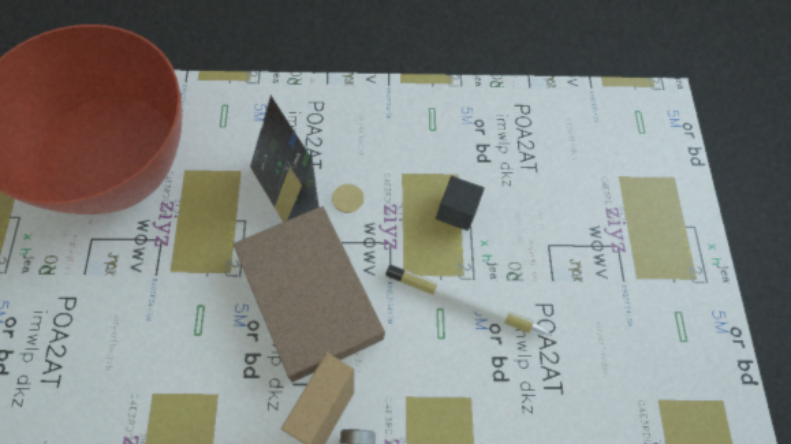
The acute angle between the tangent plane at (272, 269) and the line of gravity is 90°.
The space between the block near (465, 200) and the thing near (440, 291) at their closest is 4.8 cm.
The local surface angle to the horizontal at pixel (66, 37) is 80°.
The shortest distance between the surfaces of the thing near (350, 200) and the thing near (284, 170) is 1.1 cm.
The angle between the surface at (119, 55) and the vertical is 18°.
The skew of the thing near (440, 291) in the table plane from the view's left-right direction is 21°.
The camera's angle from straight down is 24°.
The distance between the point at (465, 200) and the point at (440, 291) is 6.8 cm.
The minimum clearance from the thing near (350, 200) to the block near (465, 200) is 5.6 cm.
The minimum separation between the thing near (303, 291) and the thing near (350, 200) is 1.2 cm.
